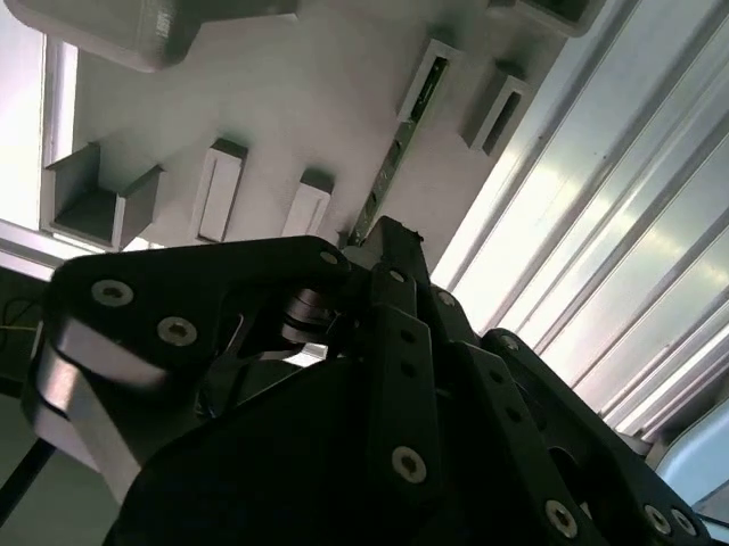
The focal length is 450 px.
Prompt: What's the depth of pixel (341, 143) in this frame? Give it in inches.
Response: Approx. 9.0in.

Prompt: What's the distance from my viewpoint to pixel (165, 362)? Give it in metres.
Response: Approx. 0.068m.

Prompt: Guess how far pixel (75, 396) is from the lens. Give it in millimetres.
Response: Approx. 73mm.

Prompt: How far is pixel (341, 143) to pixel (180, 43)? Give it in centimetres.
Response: Approx. 14.4cm.

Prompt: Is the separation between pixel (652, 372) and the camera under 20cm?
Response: No.

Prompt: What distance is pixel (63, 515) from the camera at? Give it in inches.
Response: Approx. 55.5in.

